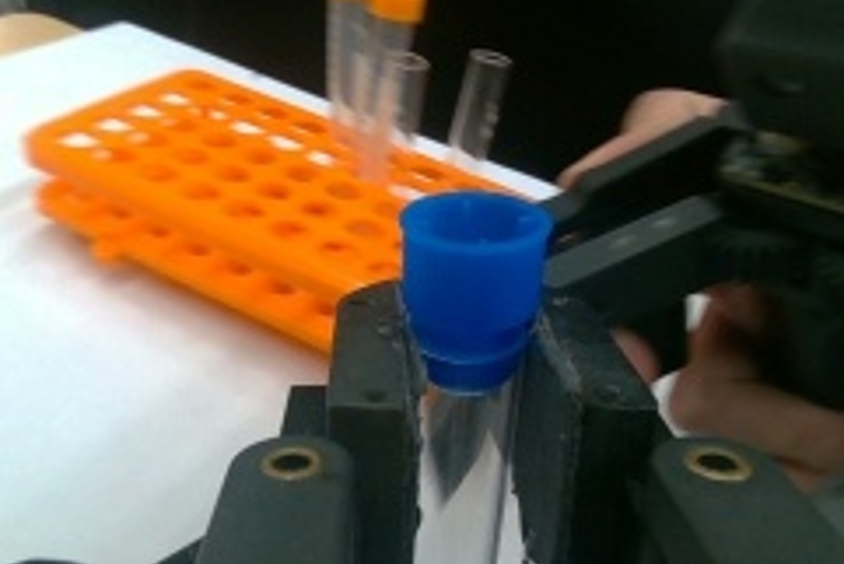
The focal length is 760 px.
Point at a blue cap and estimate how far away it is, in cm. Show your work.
Location: (457, 292)
Endpoints: (474, 194), (474, 390)
Apparent span = 390 - 194 = 196 px
True span ≈ 2.6 cm
Distance from the camera = focal length × true span / apparent span = 760 × 2.6 / 196 = 10.1 cm
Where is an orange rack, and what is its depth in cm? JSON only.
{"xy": [211, 190], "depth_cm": 32.4}
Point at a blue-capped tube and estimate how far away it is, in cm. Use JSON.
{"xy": [443, 225], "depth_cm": 10.2}
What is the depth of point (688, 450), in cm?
7.6
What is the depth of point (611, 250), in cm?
16.5
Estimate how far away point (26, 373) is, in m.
0.291
